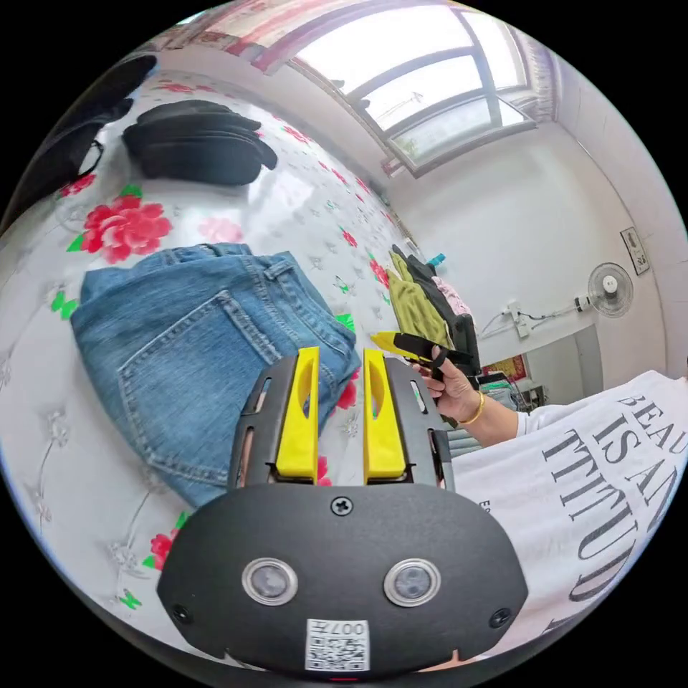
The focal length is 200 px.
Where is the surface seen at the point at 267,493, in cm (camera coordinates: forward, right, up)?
(4.7, -2.2, -4.1)

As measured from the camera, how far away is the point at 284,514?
0.042 metres

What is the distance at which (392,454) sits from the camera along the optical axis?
0.215 feet

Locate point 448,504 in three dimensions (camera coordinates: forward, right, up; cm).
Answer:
(4.4, 3.0, -4.5)

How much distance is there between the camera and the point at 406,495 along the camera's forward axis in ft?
0.155

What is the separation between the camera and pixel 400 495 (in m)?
0.047

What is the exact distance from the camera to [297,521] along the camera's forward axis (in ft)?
0.134

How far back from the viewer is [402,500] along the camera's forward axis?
0.046 metres

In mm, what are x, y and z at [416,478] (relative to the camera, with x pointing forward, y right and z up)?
(57, 23, -43)

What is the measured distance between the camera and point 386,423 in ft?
0.251

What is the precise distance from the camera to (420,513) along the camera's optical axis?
0.139 feet

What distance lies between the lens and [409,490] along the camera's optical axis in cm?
4.8
